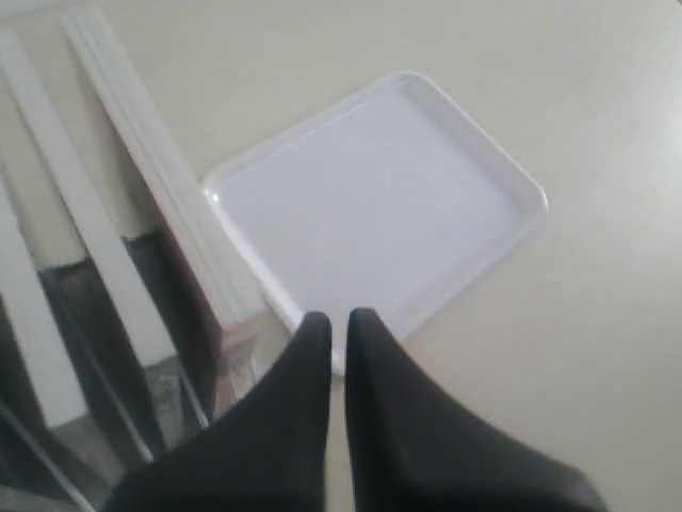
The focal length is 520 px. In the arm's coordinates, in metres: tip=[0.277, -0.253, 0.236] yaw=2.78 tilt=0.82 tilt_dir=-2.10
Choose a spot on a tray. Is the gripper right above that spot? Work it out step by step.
Tray: at (373, 204)
Going straight down, the gripper lands at: (272, 448)
Offset right in the image: about 0.073 m
Offset up in the image: about 0.190 m
Image right, in the arm's axes = (cos(yaw), sin(yaw)) = (cos(2.78), sin(2.78)) = (-0.935, 0.354)
Image up, in the arm's axes = (-sin(yaw), cos(yaw)) = (-0.354, -0.935)
Move = offset right * image right + offset up * image up = 0.073 * (-0.935, 0.354) + 0.190 * (-0.354, -0.935) = (-0.136, -0.152) m
New position = tip + move = (0.277, -0.253) + (-0.136, -0.152) = (0.141, -0.405) m
Length of the move = sqrt((-0.136)^2 + (-0.152)^2) = 0.204 m
Lined up (within 0.02 m)? 0.204 >= 0.02, so no
